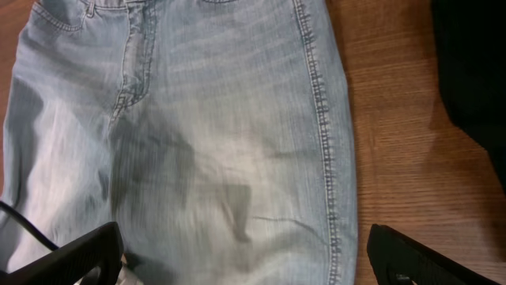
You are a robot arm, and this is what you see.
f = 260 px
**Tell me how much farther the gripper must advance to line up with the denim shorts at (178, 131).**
Approx. 20.3cm.

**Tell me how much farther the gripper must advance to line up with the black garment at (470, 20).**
Approx. 14.3cm.

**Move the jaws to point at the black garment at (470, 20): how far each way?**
Correction is 16.5cm to the right and 7.4cm up.

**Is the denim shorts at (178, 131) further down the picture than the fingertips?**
No.

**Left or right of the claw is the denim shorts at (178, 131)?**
Left, judging by the image.

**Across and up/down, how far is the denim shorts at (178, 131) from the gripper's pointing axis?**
It's 8.5cm to the left and 4.1cm down in the gripper's frame.

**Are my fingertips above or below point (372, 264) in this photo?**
The fingertips appear above point (372, 264) in the photo.

